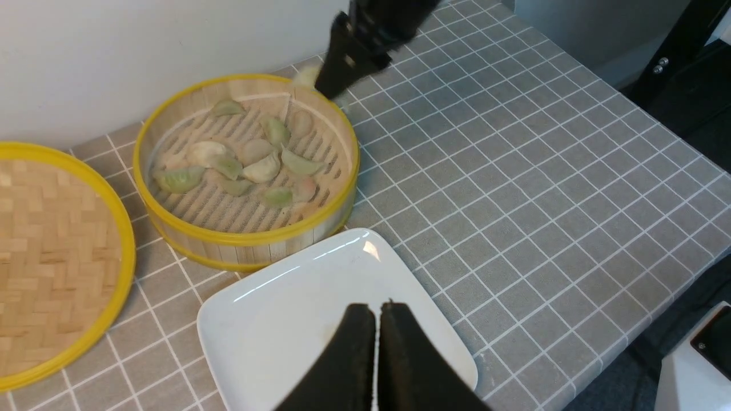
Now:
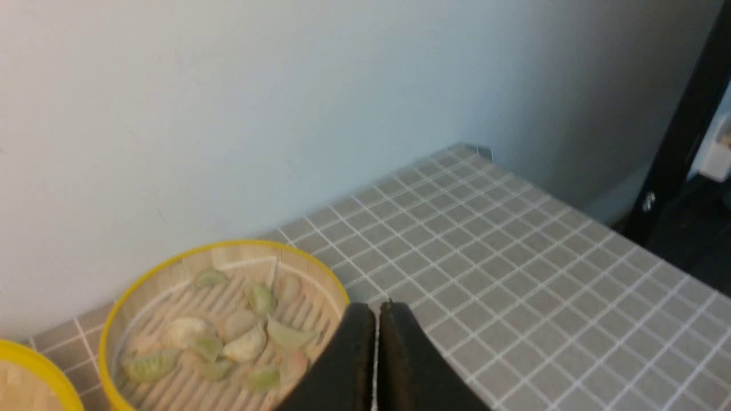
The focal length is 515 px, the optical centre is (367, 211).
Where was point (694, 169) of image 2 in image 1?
[715, 36]
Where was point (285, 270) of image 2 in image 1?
[298, 106]
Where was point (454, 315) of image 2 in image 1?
[452, 159]
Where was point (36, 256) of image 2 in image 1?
[69, 74]
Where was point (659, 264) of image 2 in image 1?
[655, 126]
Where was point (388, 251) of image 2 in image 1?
[396, 96]
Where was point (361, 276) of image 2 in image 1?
[369, 118]
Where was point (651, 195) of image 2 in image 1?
[664, 59]
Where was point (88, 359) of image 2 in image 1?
[123, 170]
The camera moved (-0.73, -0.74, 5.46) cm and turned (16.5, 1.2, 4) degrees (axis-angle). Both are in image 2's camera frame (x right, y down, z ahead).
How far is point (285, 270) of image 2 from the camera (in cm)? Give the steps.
Match in image 1: (298, 106)
Lens distortion: small
Without the rotation = (298, 106) rotated by (-16.5, -1.2, -4) degrees = (286, 261)
Disparity in y = 261 - 270 = -9 px, too small to triangulate
Depth by eye ≈ 64.3 cm
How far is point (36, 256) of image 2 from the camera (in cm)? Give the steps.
Match in image 1: (69, 74)
Lens distortion: small
Without the rotation = (69, 74) rotated by (-16.5, -1.2, -4) degrees = (59, 246)
Disparity in x = 59 - 36 = 23 px
Pixels from centre = 59 - 367 = -308 px
Depth = (focal length · move right - pixels from centre · move ahead) / disparity = (515 · (-0.73) - (-308) · 5.46) / 23 = (-375.95 - (-1681.68)) / 23 = 1305.73 / 23 = 56.8 cm
